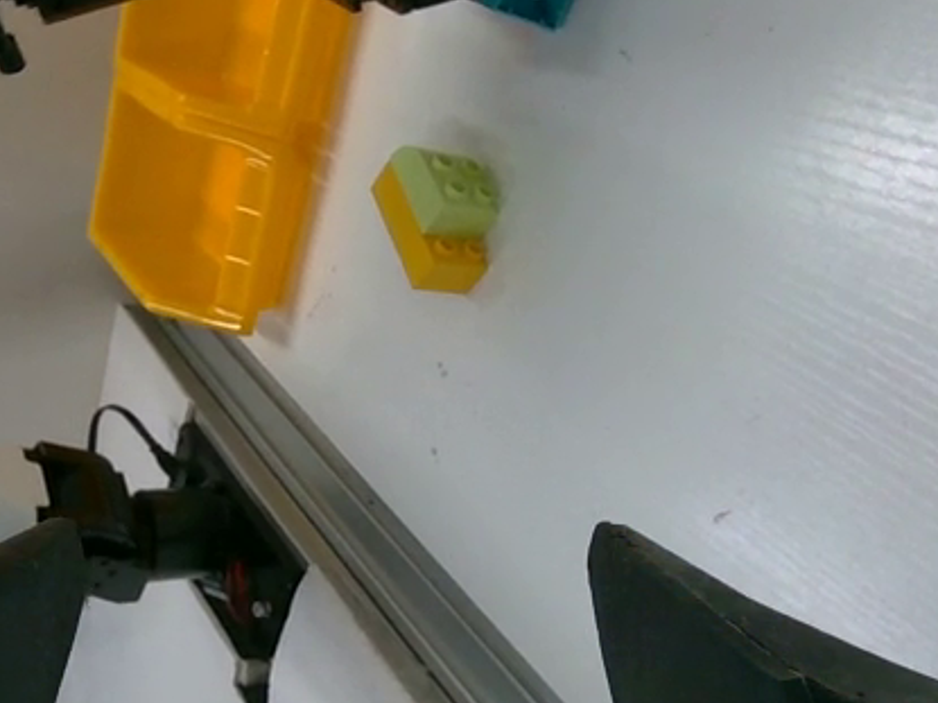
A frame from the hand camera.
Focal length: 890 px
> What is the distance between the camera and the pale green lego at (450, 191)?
The depth is 38.3 cm.
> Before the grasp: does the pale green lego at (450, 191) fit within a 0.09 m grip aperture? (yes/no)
yes
